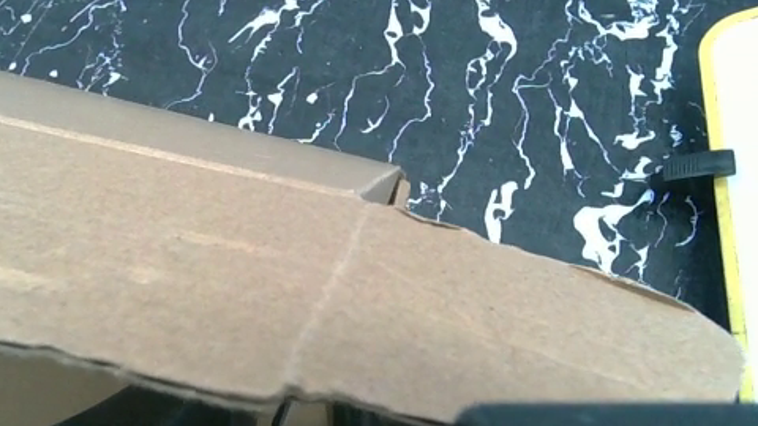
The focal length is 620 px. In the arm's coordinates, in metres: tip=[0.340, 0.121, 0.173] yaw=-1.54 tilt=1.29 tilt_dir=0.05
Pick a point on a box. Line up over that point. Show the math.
Box: pixel (40, 246)
Spot straight below the gripper: (315, 414)
Error right in the image: about -0.024 m
Error up in the image: about -0.014 m, ignoring height (the point only appears above the landing spot because of the viewpoint)
Image right, in the arm's axes = (cos(yaw), sin(yaw)) = (cos(-1.54), sin(-1.54)) = (0.031, -1.000)
Image up, in the arm's axes = (-sin(yaw), cos(yaw)) = (1.000, 0.031)
Move = error right * image right + error up * image up = -0.024 * (0.031, -1.000) + (-0.014) * (1.000, 0.031) = (-0.015, 0.024) m
New position = tip + move = (0.340, 0.121) + (-0.015, 0.024) = (0.325, 0.145) m
Length of the move = sqrt((-0.015)^2 + 0.024^2) = 0.028 m
Lined up already (within 0.02 m)? 0.028 >= 0.02, so no
